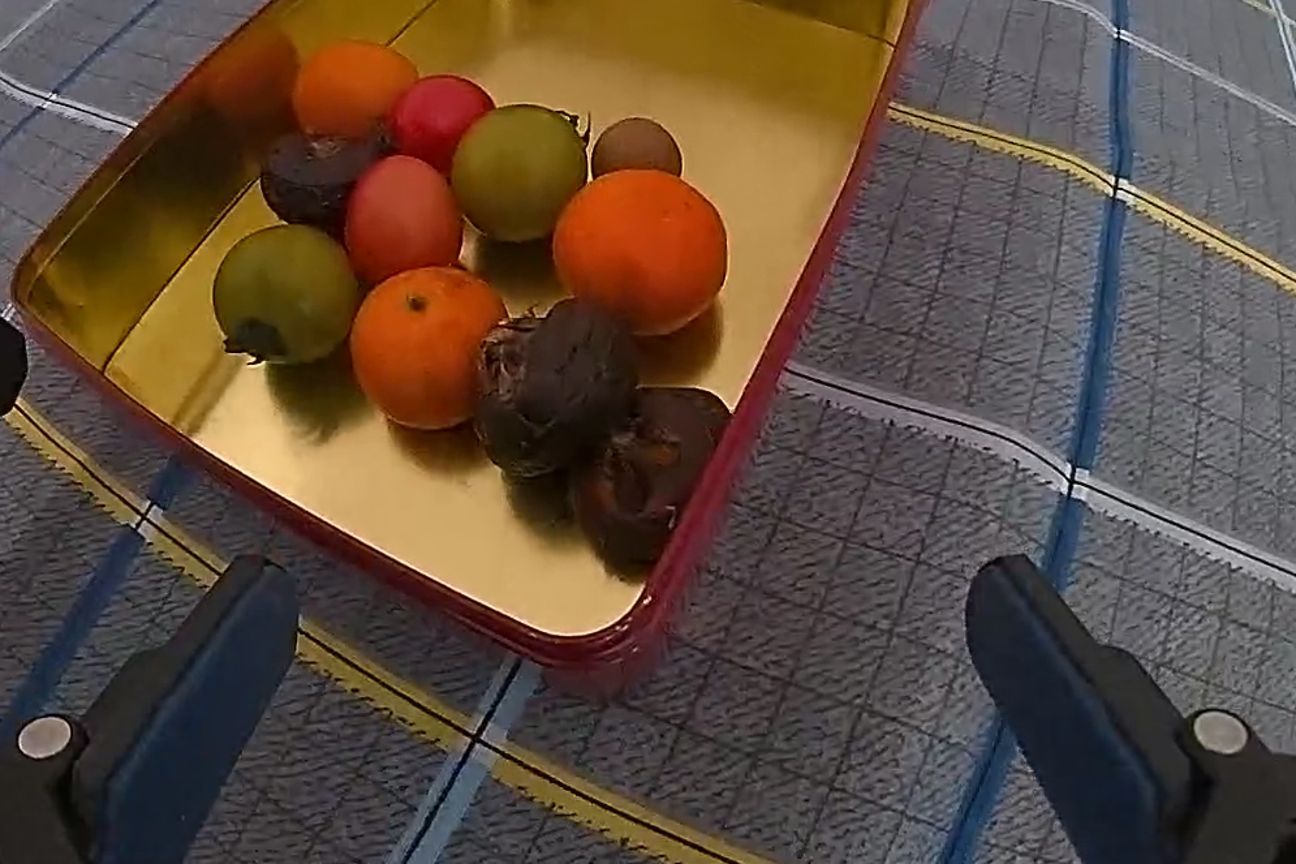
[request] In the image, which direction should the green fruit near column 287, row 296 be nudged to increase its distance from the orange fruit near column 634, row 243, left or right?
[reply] left
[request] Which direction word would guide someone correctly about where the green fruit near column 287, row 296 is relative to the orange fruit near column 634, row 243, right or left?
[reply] left
